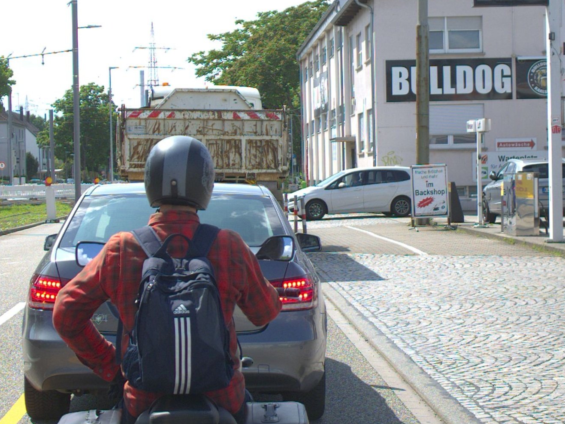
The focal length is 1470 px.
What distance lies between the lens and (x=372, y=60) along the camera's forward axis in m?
55.9

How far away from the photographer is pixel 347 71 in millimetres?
66525

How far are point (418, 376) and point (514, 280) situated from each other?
8368 mm

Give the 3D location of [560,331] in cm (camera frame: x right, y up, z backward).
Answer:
(254, -109, -1356)

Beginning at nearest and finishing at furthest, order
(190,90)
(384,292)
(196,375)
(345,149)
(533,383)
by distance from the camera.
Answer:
(196,375) → (533,383) → (384,292) → (190,90) → (345,149)

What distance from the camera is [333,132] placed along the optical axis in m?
72.4

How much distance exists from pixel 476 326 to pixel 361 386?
3.82 metres

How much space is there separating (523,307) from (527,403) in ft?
20.1

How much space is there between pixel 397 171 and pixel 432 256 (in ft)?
76.1

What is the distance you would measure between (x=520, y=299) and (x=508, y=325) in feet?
8.93

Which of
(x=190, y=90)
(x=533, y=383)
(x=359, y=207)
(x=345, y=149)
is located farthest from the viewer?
(x=345, y=149)

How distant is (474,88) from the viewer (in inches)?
1960

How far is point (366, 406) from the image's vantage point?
32.5ft

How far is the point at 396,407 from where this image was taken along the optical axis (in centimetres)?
987

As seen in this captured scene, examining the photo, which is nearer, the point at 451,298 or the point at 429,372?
the point at 429,372

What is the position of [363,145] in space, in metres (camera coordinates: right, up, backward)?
(3.26, 2.66, -59.63)

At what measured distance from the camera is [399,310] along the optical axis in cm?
1596

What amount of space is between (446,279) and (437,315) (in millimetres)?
4766

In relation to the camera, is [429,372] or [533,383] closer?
[533,383]

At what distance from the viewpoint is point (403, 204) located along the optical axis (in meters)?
46.6

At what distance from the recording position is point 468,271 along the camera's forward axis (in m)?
21.3

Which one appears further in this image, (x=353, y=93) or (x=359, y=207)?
(x=353, y=93)

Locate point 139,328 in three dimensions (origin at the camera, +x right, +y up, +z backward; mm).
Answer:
(-471, -382, -4820)
